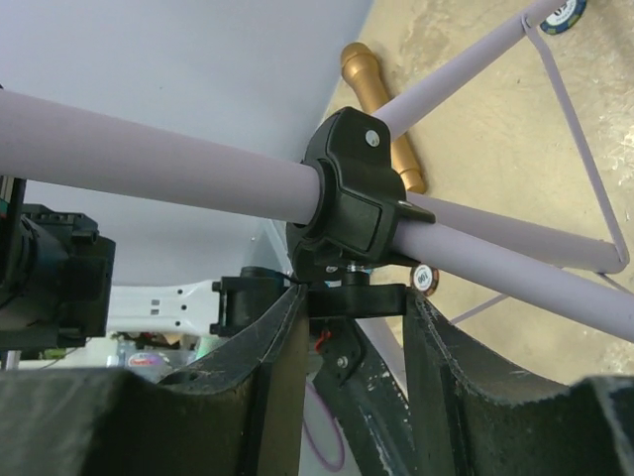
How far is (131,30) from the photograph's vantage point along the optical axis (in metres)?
0.566

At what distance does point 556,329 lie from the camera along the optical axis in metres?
0.311

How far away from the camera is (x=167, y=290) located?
48.8 centimetres

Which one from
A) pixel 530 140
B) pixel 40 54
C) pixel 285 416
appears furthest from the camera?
pixel 40 54

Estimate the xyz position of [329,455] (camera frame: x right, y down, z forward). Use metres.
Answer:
(0.016, 0.273, 0.535)

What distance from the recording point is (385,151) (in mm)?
153

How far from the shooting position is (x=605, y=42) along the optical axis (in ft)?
0.995

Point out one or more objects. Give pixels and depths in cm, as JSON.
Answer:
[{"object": "black clamp knob", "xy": [358, 296], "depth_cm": 14.1}]

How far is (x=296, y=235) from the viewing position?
0.150 meters

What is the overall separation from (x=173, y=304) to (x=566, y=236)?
15.70 inches

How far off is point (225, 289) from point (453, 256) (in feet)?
1.287

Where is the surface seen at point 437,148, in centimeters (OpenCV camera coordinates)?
(12.8, -9.5, 44.6)

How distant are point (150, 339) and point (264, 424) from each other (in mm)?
1041

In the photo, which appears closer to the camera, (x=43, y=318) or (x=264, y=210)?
(x=264, y=210)

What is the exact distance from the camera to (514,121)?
366 millimetres

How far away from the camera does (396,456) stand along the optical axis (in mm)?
434

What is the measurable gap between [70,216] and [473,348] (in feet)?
0.896

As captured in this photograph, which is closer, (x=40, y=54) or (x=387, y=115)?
(x=387, y=115)
